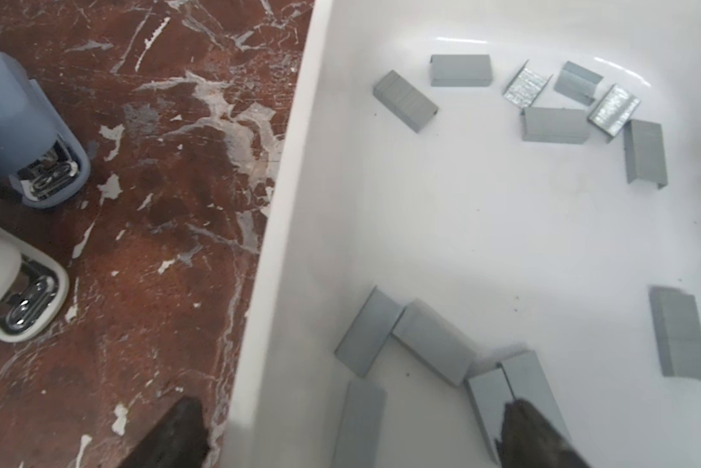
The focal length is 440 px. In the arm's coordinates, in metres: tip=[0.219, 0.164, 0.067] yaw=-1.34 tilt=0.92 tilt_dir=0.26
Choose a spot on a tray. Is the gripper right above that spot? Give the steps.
Tray: pixel (290, 181)
Spot straight below the gripper: (348, 411)
Error right in the image ≈ -0.013 m
Error up in the image ≈ 0.049 m
Image right, in the arm's axes = (cos(yaw), sin(yaw)) = (cos(-1.34), sin(-1.34)) = (0.229, -0.973)
Image up, in the arm's axes = (-sin(yaw), cos(yaw)) = (0.973, 0.229)
Move = error right * image right + error up * image up = -0.013 * (0.229, -0.973) + 0.049 * (0.973, 0.229) = (0.045, 0.024) m
New position = tip + move = (0.219, 0.164) + (0.045, 0.024) = (0.264, 0.188) m
Distance to move = sqrt(0.045^2 + 0.024^2) = 0.051 m
Lined up (within 0.02 m)? 0.051 >= 0.02, so no
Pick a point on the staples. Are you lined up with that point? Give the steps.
Staples: pixel (435, 339)
Spot straight below the gripper: (348, 411)
Error right in the image ≈ 0.031 m
Error up in the image ≈ 0.021 m
Image right, in the arm's axes = (cos(yaw), sin(yaw)) = (cos(-1.34), sin(-1.34)) = (0.229, -0.973)
Image up, in the arm's axes = (-sin(yaw), cos(yaw)) = (0.973, 0.229)
Move = error right * image right + error up * image up = 0.031 * (0.229, -0.973) + 0.021 * (0.973, 0.229) = (0.028, -0.025) m
New position = tip + move = (0.219, 0.164) + (0.028, -0.025) = (0.247, 0.139) m
Distance to move = sqrt(0.028^2 + (-0.025)^2) = 0.038 m
Lined up (within 0.02 m)? 0.038 >= 0.02, so no
